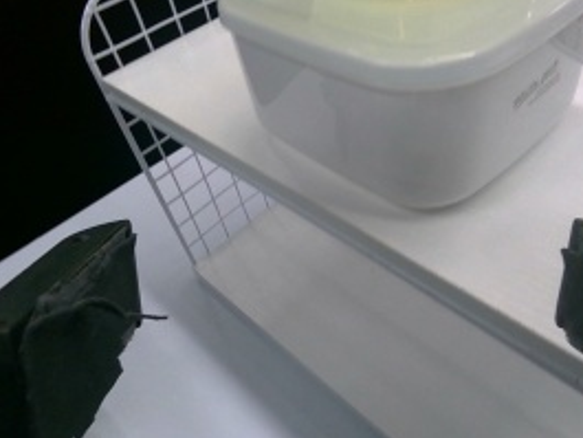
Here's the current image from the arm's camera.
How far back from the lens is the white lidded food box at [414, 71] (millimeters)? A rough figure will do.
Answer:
~129 millimeters
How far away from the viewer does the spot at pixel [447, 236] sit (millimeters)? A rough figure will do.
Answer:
~164 millimeters
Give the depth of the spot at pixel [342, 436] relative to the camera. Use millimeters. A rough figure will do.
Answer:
~320 millimeters
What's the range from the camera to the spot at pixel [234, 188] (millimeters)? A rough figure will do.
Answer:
~518 millimeters
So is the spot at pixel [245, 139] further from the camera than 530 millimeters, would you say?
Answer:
no
